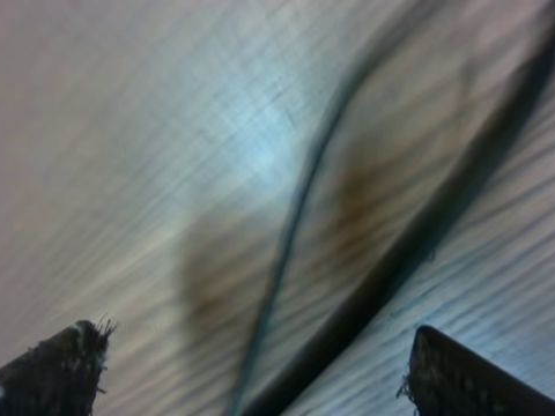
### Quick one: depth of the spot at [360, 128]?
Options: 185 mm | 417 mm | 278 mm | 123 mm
123 mm

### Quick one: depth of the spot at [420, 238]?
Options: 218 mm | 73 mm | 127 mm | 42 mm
127 mm

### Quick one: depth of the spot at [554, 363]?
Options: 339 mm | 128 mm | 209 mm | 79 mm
128 mm

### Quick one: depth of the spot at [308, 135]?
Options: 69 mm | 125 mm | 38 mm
125 mm

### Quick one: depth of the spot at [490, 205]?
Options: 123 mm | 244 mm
123 mm

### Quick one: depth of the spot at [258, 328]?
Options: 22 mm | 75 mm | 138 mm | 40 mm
138 mm

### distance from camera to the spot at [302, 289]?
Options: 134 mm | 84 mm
134 mm

